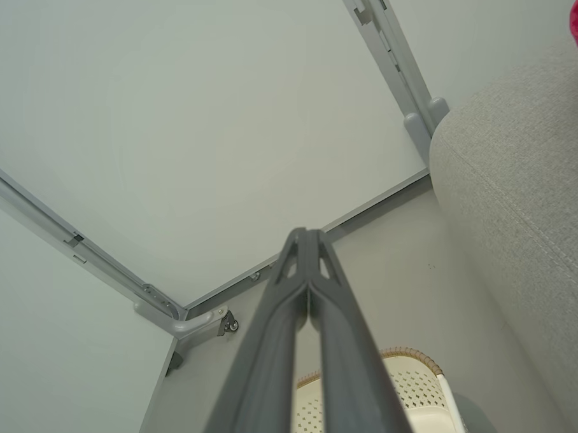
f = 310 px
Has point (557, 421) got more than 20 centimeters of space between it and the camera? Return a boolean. true
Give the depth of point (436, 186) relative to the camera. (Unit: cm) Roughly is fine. 48 centimeters
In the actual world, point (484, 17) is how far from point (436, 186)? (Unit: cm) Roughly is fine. 45 centimeters
